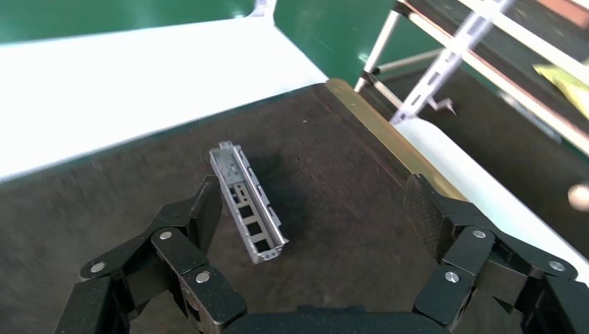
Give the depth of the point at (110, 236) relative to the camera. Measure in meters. 0.267
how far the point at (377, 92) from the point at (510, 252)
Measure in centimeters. 114.7
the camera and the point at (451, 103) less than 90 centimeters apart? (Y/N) N
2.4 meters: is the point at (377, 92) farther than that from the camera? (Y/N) N
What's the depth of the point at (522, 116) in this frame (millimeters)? 1316
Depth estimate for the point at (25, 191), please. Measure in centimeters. 27.0
